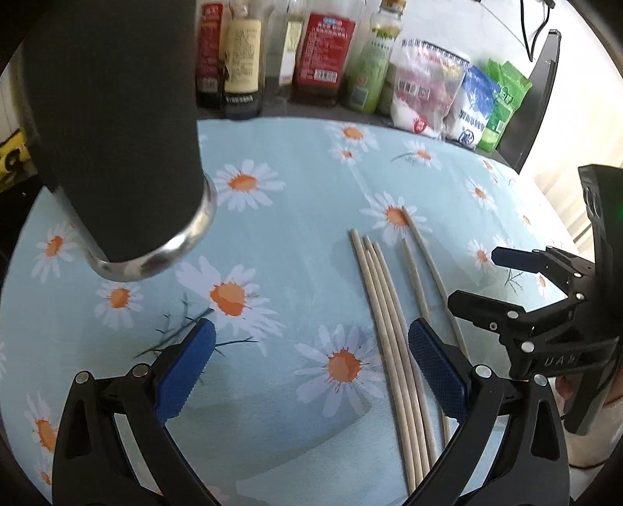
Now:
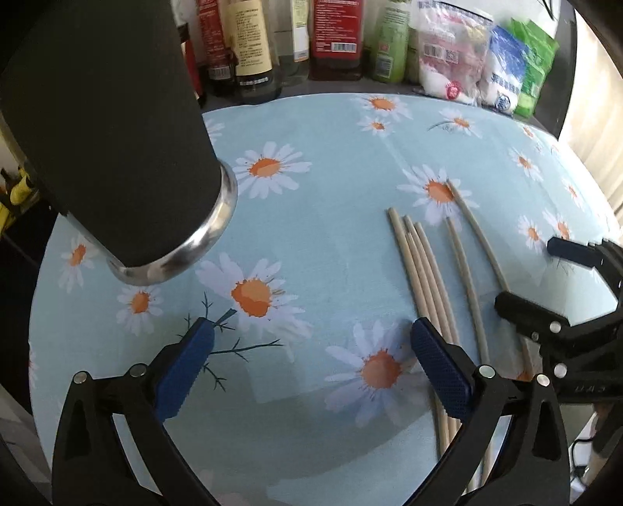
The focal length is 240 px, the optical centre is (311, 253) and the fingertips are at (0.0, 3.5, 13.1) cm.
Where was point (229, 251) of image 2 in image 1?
[208, 256]
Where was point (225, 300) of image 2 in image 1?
[204, 300]
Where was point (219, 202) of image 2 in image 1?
[200, 210]
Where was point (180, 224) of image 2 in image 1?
[165, 226]
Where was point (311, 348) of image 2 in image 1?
[282, 345]
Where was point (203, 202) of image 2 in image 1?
[188, 206]
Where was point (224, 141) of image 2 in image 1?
[205, 153]
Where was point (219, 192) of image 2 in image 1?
[201, 200]
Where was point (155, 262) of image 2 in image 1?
[137, 259]
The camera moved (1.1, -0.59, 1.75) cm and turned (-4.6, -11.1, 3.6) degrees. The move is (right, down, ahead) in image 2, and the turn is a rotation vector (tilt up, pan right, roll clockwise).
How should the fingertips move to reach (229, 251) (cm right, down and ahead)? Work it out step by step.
In image 1: (208, 256)
Lens distortion: too large to triangulate
Depth by eye ≈ 13.5 cm
Right of the camera ≈ -4.8 cm
Down from the camera ≈ -0.1 cm
Offset = (right, down, depth) - fingertips = (-4.8, -0.1, 13.5) - (0.0, 3.5, 13.1) = (-4.8, -3.6, 0.4) cm
Between the fingers? no
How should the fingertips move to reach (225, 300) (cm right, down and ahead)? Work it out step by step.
In image 1: (204, 300)
Lens distortion: too large to triangulate
Depth by eye ≈ 12.1 cm
Right of the camera ≈ -4.6 cm
Down from the camera ≈ 2.5 cm
Offset = (right, down, depth) - fingertips = (-4.6, 2.5, 12.1) - (0.0, 3.5, 13.1) = (-4.6, -1.0, -1.0) cm
Between the fingers? maybe
